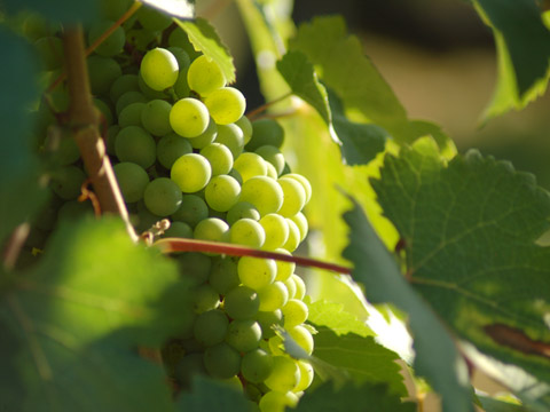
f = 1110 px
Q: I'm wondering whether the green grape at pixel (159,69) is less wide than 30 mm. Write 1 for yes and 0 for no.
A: 1
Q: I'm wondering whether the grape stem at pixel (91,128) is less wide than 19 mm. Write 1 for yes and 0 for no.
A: 1
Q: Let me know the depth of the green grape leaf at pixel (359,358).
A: 433 mm.
